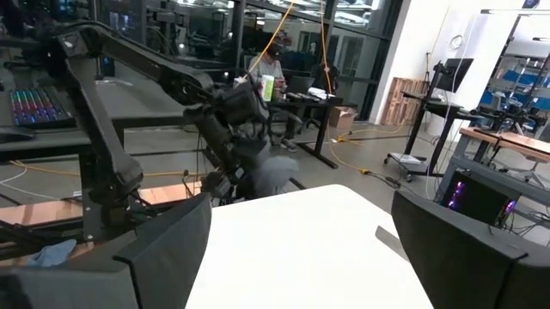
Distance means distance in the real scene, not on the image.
dist pixel (x=497, y=42) to pixel (x=295, y=102)? Round it.
=> distance from pixel (x=497, y=42) to pixel (x=295, y=102) is roughly 4.5 m
In this picture, how far from the camera is pixel (x=61, y=177)? Round it.
=> Pixel (x=61, y=177) has a depth from the camera of 2.4 m.
Under 0.94 m from the camera, pixel (x=226, y=146)? True or false?
=> True
How far from the camera would you say pixel (x=431, y=54) is? Round it.
=> Along the camera's viewing axis, pixel (x=431, y=54) is 5.3 m out.
What is the distance between the camera and pixel (x=261, y=257)? Round it.
=> In this image, the depth of pixel (x=261, y=257) is roughly 0.5 m.
how far is pixel (x=61, y=177) from pixel (x=431, y=54) in real life
Round it.
=> The distance from pixel (x=431, y=54) to pixel (x=61, y=177) is 6.0 m.
